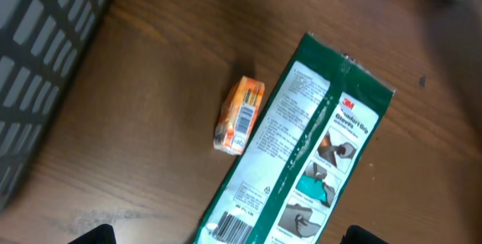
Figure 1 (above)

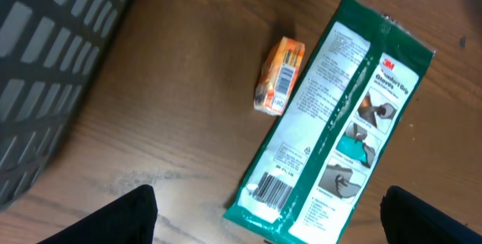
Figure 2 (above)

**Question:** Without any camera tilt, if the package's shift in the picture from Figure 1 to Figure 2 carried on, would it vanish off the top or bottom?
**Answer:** top

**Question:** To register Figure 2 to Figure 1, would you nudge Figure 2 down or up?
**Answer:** down

